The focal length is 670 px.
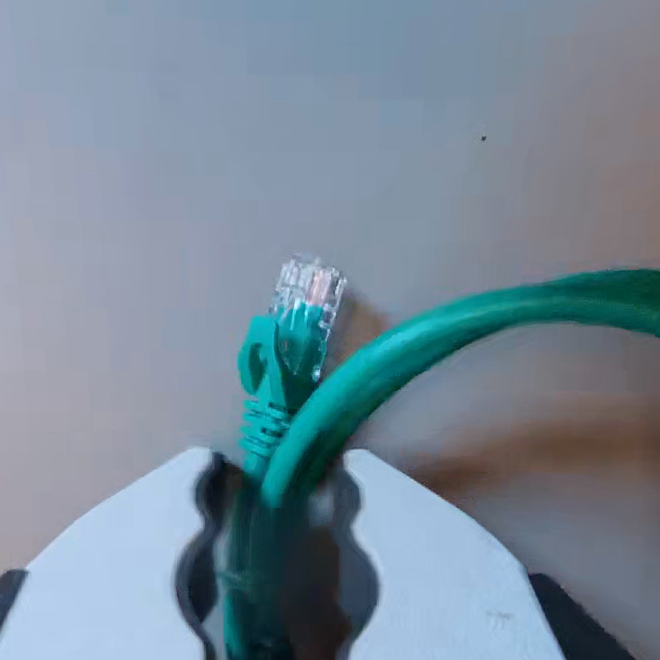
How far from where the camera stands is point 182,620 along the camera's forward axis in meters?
0.077

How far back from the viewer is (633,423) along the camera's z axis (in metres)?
0.153

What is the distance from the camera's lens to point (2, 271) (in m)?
0.140

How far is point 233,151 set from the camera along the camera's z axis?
0.146 meters

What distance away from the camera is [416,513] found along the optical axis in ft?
0.341

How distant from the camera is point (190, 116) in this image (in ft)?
0.478
